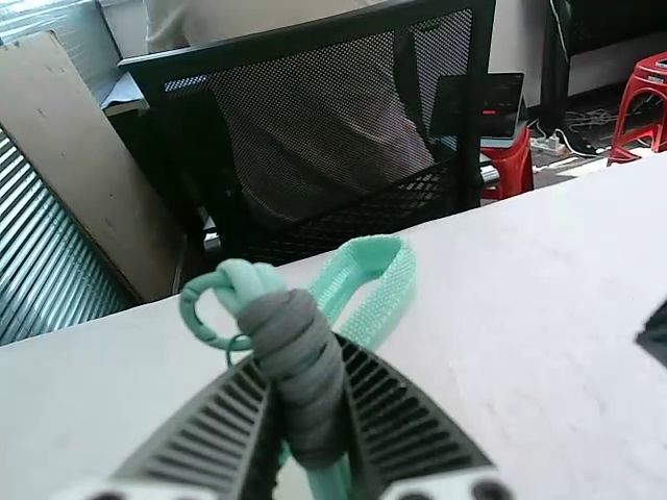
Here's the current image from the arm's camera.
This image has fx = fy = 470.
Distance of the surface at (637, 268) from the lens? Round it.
about 36 cm
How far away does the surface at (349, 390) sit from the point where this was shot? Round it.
about 11 cm
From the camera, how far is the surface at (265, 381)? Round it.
about 11 cm
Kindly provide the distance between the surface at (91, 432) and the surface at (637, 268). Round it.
about 43 cm
